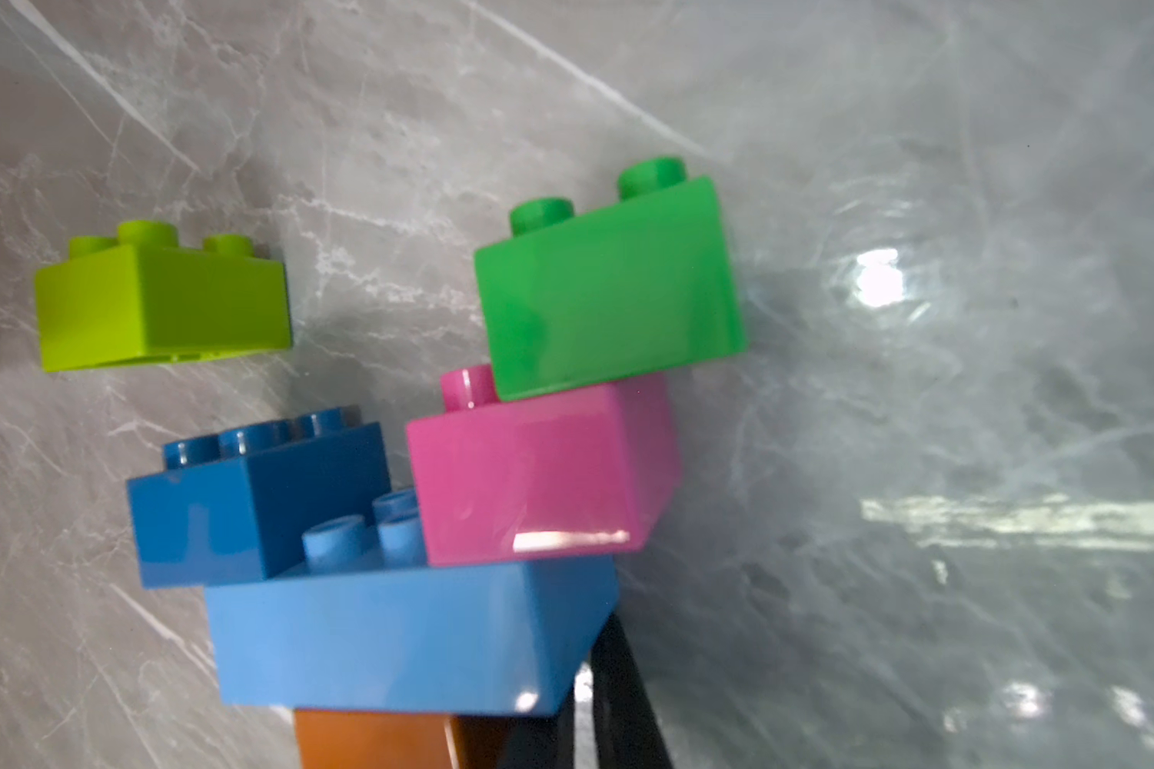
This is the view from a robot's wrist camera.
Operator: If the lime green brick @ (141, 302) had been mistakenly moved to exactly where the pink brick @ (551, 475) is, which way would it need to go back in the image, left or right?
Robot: left
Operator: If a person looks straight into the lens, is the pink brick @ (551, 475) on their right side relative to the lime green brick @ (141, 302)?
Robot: no
